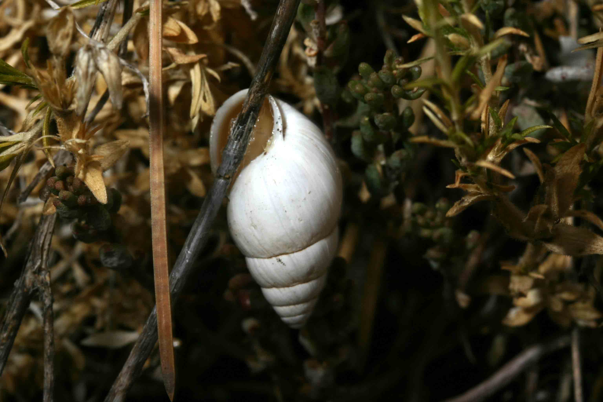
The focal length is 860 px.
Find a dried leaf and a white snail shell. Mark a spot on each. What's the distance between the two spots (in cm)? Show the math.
Dried leaf: at (564, 180), depth ≈ 8.1 cm
White snail shell: at (284, 206), depth ≈ 8.2 cm
Difference in the image plane ≈ 2.6 cm
Depth difference = 8.2 − 8.1 = 0.1 cm
Total distance = √(difference in the image plane² + depth difference²) = √(2.6² + 0.1²) = 2.6 cm
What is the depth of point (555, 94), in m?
0.102
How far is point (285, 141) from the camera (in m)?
0.084
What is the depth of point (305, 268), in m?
0.084
